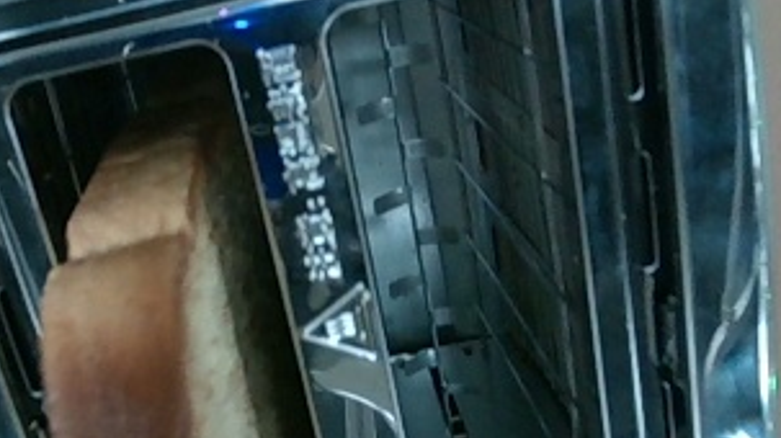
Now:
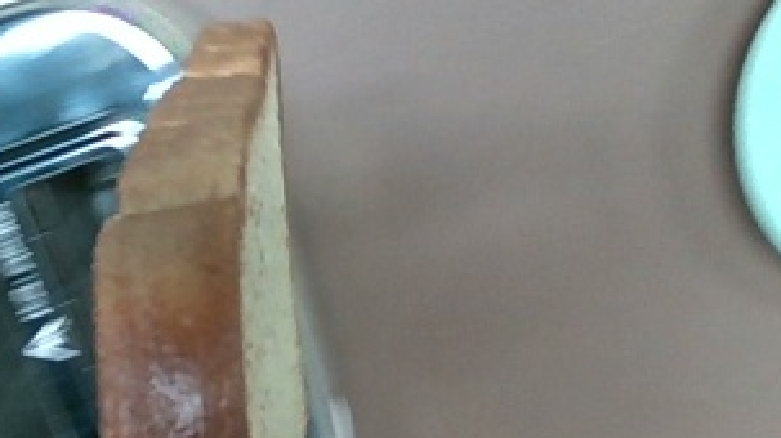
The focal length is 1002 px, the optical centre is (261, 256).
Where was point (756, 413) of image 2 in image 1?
out of view
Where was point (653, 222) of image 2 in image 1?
out of view
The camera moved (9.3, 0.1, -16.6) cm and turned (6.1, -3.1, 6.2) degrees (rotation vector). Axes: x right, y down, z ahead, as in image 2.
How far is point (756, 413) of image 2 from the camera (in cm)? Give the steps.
In image 1: out of view, so can't triangulate
Estimated depth ≈ 53.8 cm
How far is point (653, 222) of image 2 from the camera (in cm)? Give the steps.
In image 1: out of view, so can't triangulate
Estimated depth ≈ 51.0 cm
